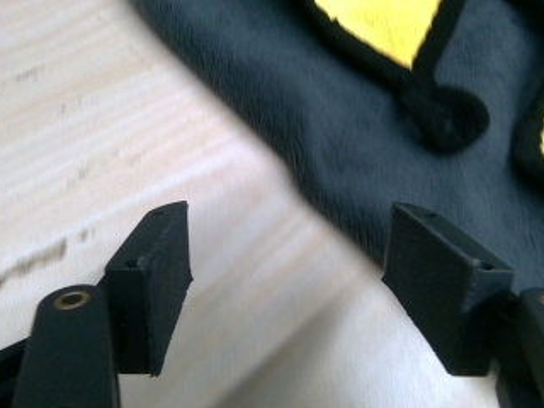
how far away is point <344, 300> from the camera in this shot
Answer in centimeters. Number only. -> 12.7
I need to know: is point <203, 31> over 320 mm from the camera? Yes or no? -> no
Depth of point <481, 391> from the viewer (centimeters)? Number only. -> 11.9
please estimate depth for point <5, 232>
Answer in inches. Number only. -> 4.8
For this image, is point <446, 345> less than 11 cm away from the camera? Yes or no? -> yes
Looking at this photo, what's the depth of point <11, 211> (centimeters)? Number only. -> 12.5
